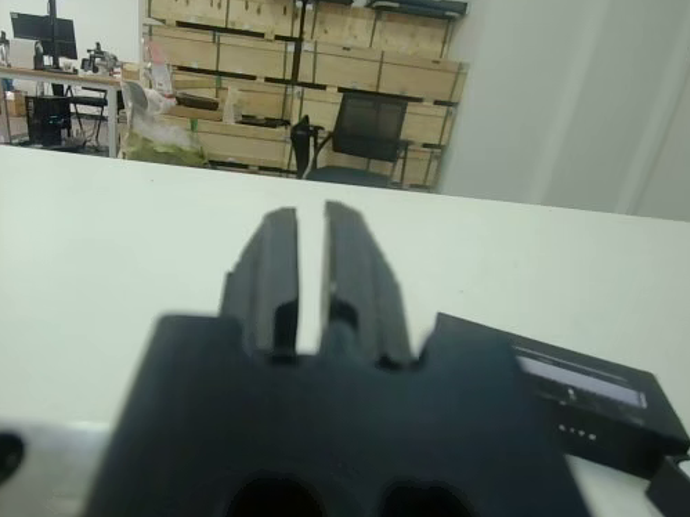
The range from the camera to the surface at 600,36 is 2.14 meters.
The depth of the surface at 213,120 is 2.50 meters.
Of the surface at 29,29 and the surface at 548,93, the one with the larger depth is the surface at 29,29.
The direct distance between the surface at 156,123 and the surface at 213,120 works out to 0.42 meters.
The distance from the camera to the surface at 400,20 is 2.35 meters.
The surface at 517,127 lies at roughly 2.39 meters from the camera.
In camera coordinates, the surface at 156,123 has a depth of 2.16 meters.
